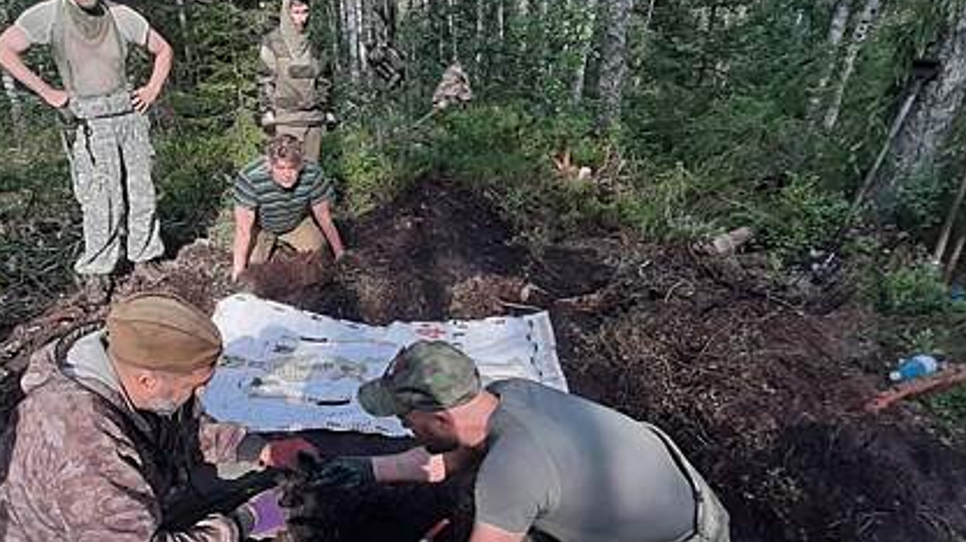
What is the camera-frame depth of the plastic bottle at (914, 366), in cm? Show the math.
Edges: (888, 375), (939, 362)
Actual size parallel to the image plane ~ 27.5 cm
Apparent size = sqrt((939 - 888)**2 + (375 - 362)**2) = 53 px
Focal length ~ 660 px
Distance = focal length * actual size / apparent size = 660 * 27.5 / 53 = 342.5 cm
